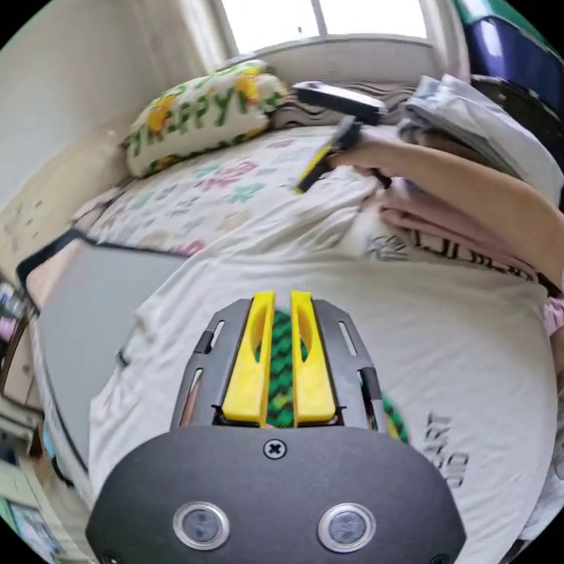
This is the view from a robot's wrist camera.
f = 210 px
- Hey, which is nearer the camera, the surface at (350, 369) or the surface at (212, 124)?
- the surface at (350, 369)
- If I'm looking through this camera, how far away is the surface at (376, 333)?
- about 22.7cm
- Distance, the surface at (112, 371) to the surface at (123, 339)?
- about 6.7cm
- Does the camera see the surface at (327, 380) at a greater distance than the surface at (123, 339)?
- no
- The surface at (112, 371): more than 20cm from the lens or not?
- yes
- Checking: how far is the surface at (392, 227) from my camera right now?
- about 34.5cm
